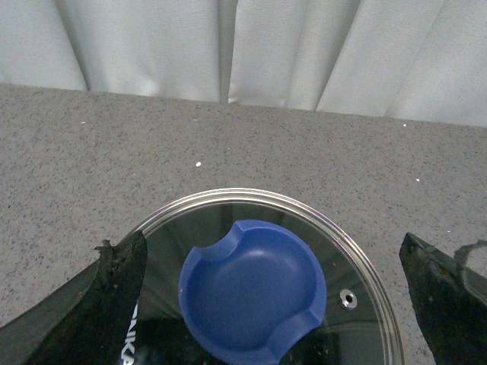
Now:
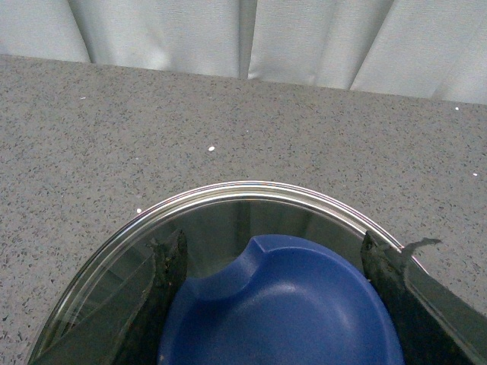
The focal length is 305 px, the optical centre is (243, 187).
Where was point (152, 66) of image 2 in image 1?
[143, 93]
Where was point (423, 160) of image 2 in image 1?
[376, 169]
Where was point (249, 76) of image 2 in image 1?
[229, 100]
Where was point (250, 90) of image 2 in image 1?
[230, 112]
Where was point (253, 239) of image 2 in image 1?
[235, 223]
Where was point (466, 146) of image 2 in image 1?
[411, 156]
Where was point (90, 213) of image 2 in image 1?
[97, 221]
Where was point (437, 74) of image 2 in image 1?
[386, 97]
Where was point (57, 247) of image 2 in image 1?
[69, 251]
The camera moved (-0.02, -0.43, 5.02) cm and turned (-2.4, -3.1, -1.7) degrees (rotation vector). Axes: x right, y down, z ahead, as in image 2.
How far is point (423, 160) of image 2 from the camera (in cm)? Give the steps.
Same point in image 1: (376, 169)
Lens distortion: small
Corrected for the turn = (376, 169) rotated by (2.4, 3.1, 1.7) degrees = (397, 160)
Parallax in x = 397 − 423 = -26 px
Pixels from centre = 397 − 243 = 154 px
Depth = (focal length × move right − pixels from centre × move ahead) ÷ parallax = (305 × (-0.02) − 154 × 5.02) ÷ (-26) = (-6.1 − 773.08) ÷ (-26) = -779.18 ÷ (-26) = 30.0 cm
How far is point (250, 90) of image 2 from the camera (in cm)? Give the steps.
Same point in image 1: (230, 112)
Lens distortion: small
Corrected for the turn = (230, 112) rotated by (2.4, 3.1, 1.7) degrees = (249, 98)
Parallax in y = 98 − 90 = 8 px, too small to triangulate
Depth ≈ 34.8 cm
